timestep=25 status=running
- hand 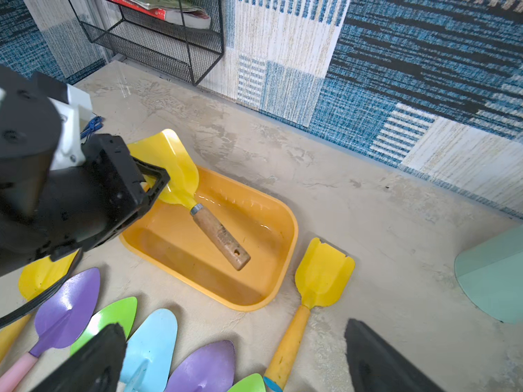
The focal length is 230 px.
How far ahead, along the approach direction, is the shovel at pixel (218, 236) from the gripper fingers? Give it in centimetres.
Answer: 17cm.
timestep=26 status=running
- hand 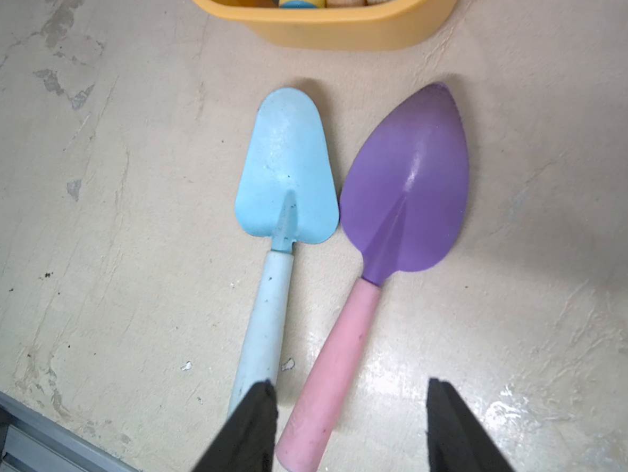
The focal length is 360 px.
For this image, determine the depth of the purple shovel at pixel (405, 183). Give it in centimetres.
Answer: 22cm.
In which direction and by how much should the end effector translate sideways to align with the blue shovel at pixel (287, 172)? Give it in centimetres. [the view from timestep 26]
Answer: 4cm to the left.
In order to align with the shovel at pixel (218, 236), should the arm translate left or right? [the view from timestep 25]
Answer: Left.
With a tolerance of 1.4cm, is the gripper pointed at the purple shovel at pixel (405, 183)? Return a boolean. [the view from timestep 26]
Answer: False
